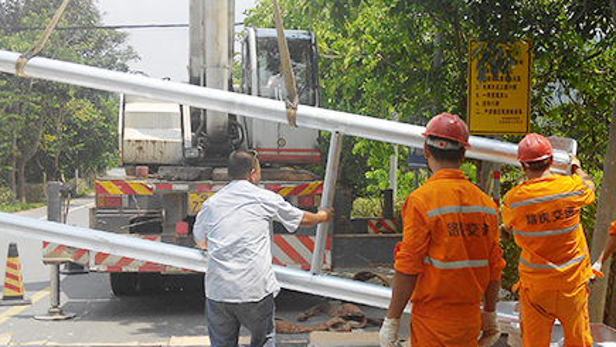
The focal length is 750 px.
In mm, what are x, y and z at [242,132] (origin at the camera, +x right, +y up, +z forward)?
(-798, 507, 9420)

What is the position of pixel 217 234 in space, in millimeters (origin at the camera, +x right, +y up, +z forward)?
(-593, -403, 5011)

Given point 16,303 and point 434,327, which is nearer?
point 434,327

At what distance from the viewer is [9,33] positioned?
40175 mm

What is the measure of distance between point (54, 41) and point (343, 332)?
35144mm

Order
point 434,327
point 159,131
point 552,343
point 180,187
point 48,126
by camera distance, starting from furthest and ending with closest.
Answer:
point 48,126 → point 159,131 → point 180,187 → point 552,343 → point 434,327

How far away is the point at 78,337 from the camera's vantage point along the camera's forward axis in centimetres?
764

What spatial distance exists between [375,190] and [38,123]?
21.7m

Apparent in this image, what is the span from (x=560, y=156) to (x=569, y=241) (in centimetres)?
59

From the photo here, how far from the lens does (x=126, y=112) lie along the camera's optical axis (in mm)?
10068

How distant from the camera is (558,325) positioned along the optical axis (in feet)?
19.9

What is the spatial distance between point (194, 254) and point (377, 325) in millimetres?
3309

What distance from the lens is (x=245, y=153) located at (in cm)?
527

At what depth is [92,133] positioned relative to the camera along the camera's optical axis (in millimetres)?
43850

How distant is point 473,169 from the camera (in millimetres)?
14129

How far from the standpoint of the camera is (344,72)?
15.9 m

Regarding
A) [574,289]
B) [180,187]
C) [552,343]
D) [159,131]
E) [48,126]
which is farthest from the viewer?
[48,126]

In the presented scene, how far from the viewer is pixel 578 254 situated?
4641 mm

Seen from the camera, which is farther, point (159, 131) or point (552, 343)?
point (159, 131)

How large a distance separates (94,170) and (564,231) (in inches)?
1913

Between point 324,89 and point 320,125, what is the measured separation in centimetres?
1234

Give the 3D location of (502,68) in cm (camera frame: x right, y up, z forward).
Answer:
(196, 106, 747)

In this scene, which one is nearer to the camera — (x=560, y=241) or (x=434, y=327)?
(x=434, y=327)
